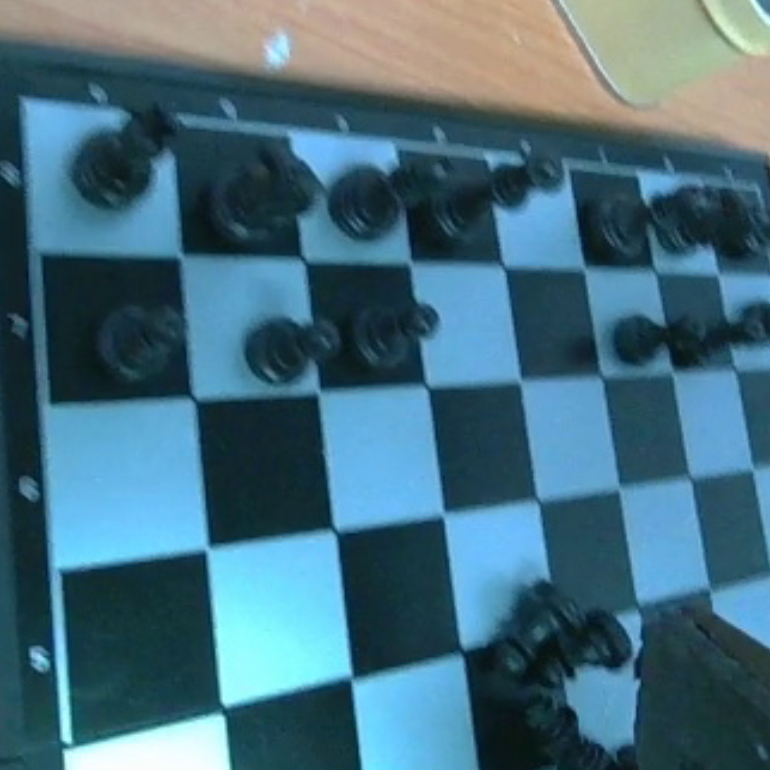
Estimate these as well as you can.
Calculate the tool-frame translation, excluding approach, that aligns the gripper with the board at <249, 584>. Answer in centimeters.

1.4cm left / 6.1cm down

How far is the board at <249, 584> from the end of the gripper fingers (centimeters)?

Roughly 10.6cm

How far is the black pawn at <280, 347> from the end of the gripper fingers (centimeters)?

Roughly 11.7cm

